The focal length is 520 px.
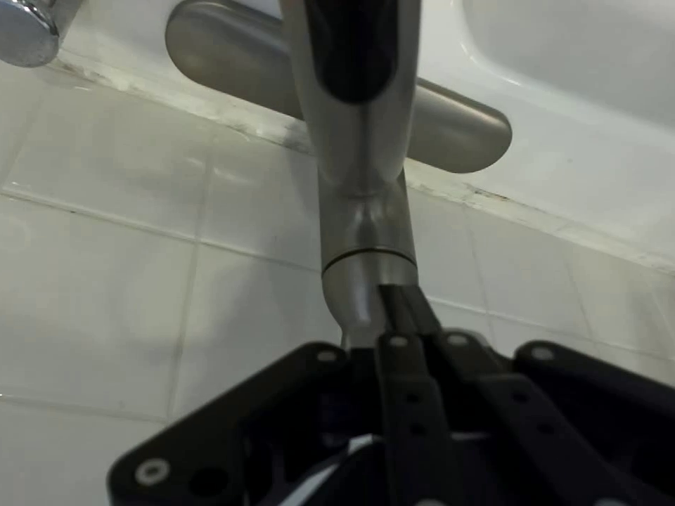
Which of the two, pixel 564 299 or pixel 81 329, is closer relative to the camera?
pixel 81 329

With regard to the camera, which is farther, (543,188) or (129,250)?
(543,188)

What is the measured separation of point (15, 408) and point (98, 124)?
0.18 meters

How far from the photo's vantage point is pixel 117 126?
32.6 centimetres

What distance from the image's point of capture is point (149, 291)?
277 millimetres

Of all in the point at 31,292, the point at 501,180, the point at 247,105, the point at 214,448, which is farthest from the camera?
the point at 501,180

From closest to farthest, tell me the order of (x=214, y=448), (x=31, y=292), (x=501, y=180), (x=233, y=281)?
(x=214, y=448), (x=31, y=292), (x=233, y=281), (x=501, y=180)

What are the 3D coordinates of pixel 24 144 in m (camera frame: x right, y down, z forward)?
(-0.180, -0.063, 0.289)

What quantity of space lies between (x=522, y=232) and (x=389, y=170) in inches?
12.53

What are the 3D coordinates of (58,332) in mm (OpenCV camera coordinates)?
(-135, 38, 243)

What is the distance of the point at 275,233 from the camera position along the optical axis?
338 millimetres

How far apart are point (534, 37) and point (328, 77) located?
29.6cm

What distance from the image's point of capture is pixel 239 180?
349mm

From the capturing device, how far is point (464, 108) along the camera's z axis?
37.0cm

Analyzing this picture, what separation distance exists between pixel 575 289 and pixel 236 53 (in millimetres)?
341

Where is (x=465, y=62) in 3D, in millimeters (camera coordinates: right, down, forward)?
(85, -128, 354)

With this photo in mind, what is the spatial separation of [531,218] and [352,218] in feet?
0.88

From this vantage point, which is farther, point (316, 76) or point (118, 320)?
point (118, 320)

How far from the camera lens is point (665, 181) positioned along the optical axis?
450 millimetres

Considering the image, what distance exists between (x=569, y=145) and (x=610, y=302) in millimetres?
155

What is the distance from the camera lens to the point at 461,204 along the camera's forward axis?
45.3 cm

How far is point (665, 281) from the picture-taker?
1.766ft

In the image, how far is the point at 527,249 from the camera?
0.46 m
